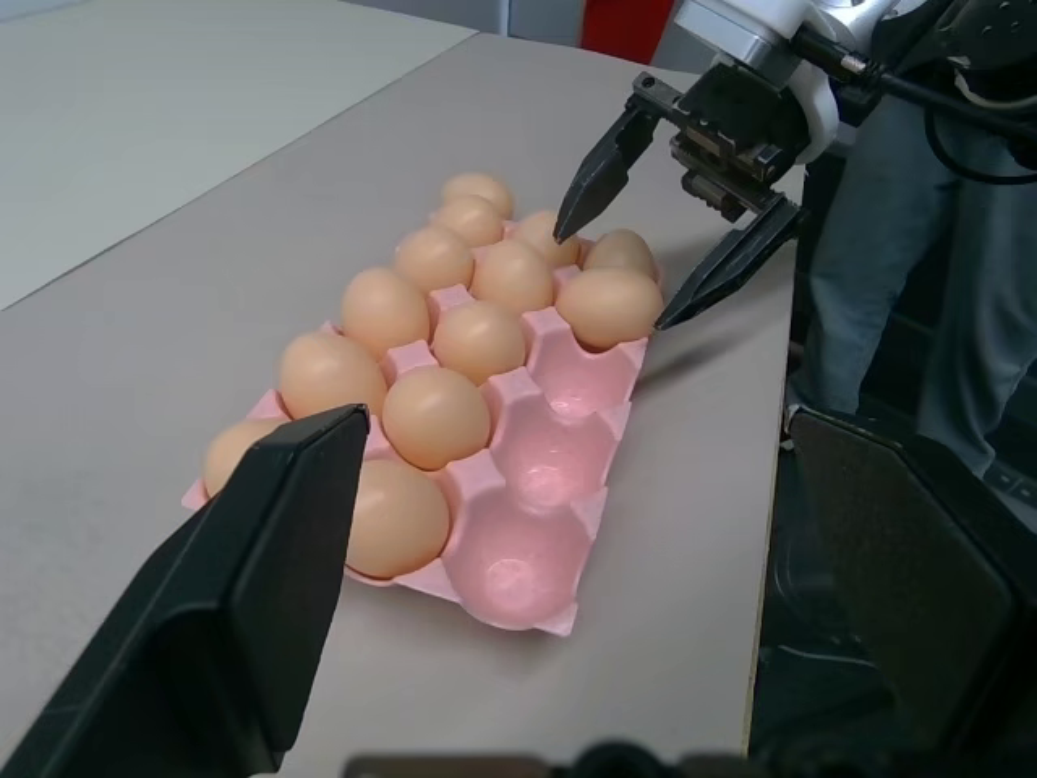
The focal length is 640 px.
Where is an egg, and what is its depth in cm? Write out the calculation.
Pixel: (438, 414)
Edges: (389, 439), (479, 394)
Size in pixels = √((479 − 389)² + (439 − 394)²) = 101 px
Actual size ≈ 3.7 cm
Distance from the camera = focal length × actual size / size in pixels = 640 × 3.7 / 101 = 23.4 cm
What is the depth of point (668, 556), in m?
0.244
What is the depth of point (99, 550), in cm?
22.0
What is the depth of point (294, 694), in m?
0.071
